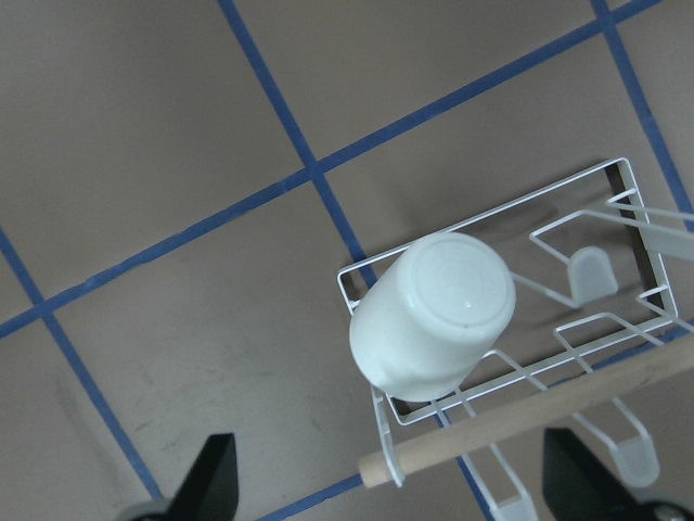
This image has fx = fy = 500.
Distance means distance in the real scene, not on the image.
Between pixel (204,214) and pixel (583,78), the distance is 30 cm.
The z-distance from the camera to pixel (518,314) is 39 cm.
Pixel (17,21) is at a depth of 36 cm.
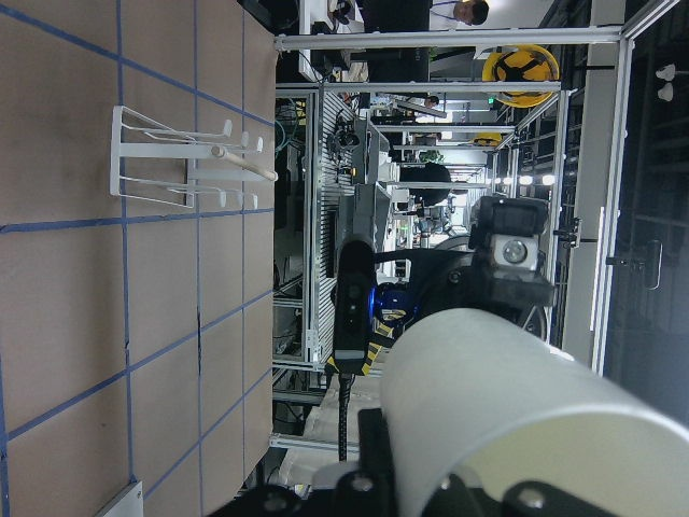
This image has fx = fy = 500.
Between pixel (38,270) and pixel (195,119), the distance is 47 cm.
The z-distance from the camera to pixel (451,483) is 11 cm.
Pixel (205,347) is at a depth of 107 cm.
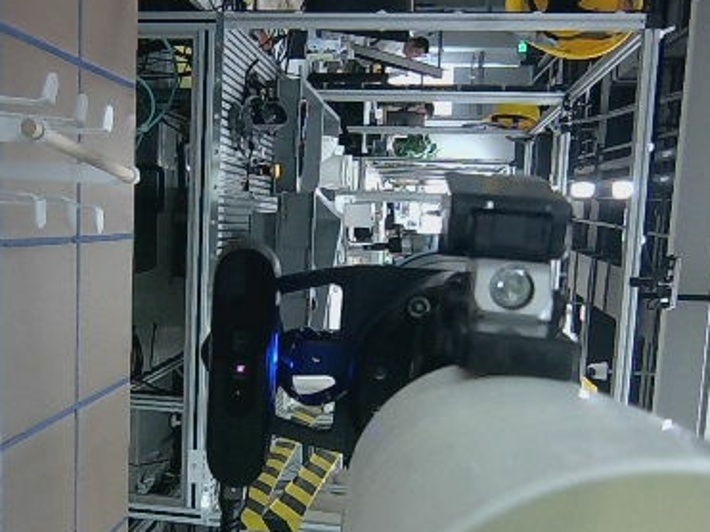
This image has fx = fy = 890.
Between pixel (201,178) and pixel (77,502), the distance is 100 cm.
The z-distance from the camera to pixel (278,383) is 32 cm.
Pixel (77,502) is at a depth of 123 cm.
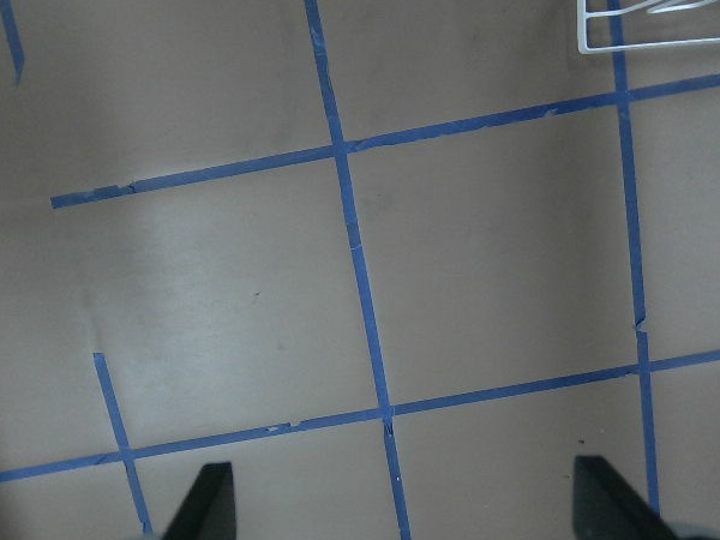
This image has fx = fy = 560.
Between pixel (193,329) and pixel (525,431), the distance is 32 cm.
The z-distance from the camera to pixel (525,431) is 52 cm.
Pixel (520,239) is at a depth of 48 cm.
